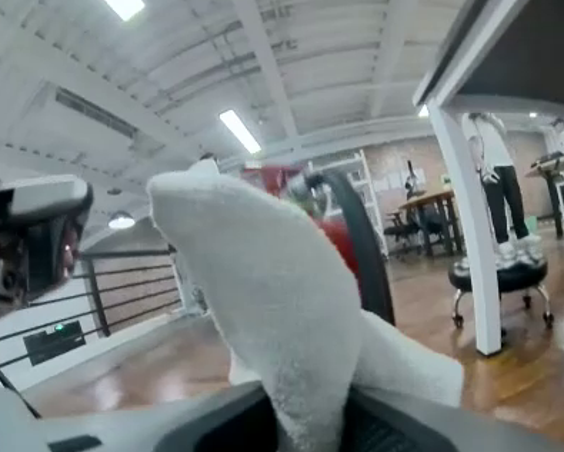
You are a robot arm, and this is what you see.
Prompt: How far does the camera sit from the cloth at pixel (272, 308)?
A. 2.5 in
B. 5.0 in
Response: A

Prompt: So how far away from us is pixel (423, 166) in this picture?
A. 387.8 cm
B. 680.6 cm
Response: A

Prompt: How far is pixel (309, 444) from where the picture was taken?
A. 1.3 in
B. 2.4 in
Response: B

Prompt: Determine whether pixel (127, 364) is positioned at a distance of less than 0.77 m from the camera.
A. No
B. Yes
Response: A

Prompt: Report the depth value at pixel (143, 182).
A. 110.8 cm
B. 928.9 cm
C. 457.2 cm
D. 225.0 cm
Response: C

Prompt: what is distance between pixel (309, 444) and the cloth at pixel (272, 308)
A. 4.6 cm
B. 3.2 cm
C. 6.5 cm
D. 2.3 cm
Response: C

